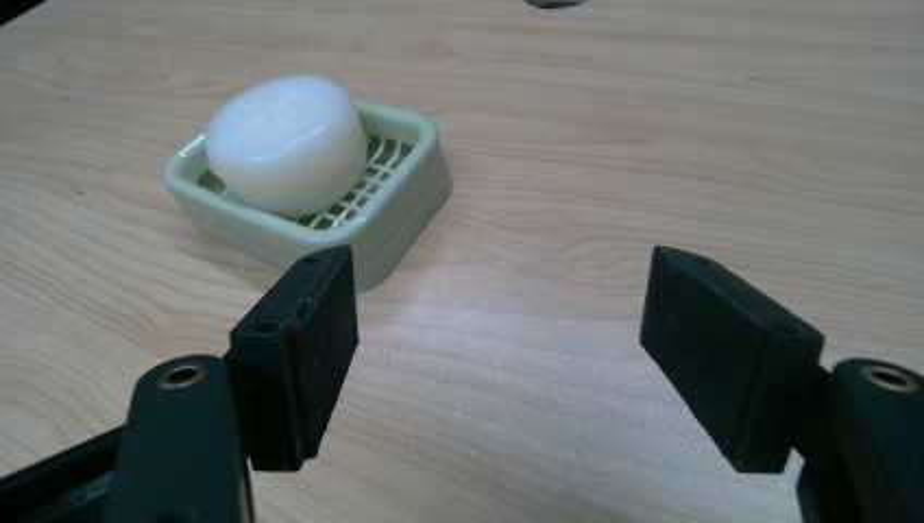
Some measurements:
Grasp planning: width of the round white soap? 6.4 cm.
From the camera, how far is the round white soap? 18.8 cm.
